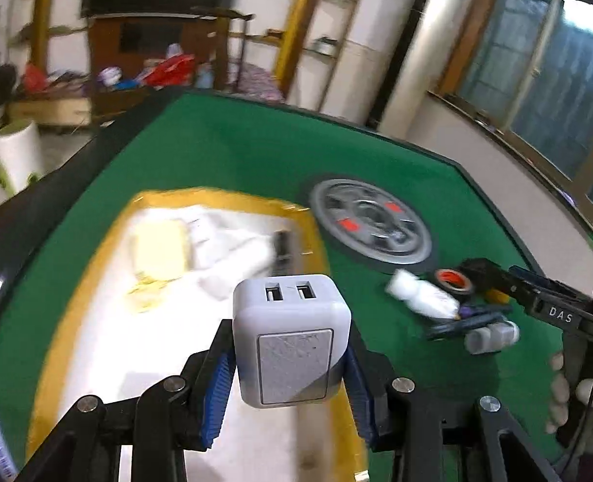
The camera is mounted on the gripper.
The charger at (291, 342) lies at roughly 9 centimetres from the camera.
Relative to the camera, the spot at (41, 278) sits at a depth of 20 centimetres.
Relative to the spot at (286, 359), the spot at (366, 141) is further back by 60 centimetres.
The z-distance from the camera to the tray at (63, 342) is 15 centimetres.
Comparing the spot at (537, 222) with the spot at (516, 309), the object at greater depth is the spot at (537, 222).
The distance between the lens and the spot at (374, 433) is 6 centimetres.
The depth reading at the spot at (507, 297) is 34 centimetres.
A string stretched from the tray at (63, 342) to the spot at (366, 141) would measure 71 centimetres.
